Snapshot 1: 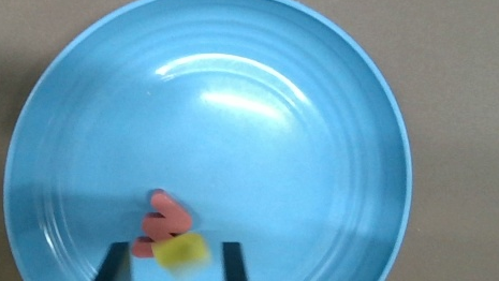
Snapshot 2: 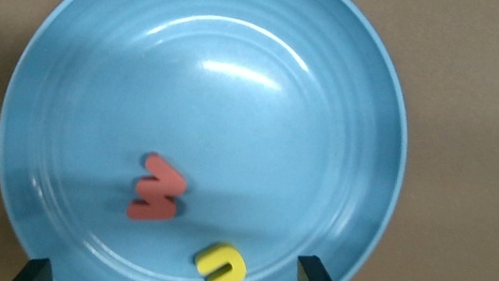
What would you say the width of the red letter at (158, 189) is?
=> approximately 2.2 centimeters
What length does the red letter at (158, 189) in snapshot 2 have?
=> approximately 3.1 centimeters
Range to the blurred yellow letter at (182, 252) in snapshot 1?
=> approximately 21.1 centimeters
